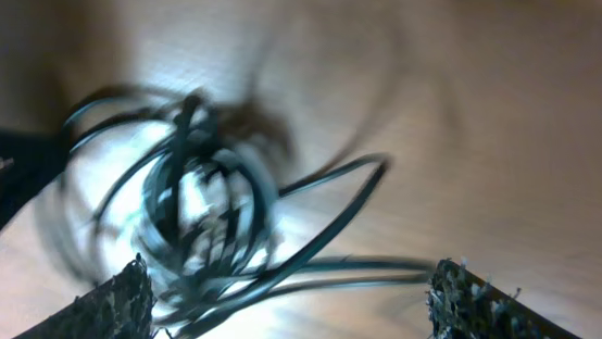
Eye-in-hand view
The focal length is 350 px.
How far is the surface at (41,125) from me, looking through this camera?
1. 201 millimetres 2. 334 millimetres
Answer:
1
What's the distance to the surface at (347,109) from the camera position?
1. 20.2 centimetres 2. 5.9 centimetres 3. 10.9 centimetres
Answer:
1
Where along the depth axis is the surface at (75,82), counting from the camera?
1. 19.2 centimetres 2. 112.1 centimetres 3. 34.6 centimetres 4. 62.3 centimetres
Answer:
1
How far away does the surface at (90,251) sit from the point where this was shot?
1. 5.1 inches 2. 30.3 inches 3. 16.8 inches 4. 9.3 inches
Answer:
4
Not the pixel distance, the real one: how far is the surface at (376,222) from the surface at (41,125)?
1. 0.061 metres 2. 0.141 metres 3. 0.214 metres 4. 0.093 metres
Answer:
3
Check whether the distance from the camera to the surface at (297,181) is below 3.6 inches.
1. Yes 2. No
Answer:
2
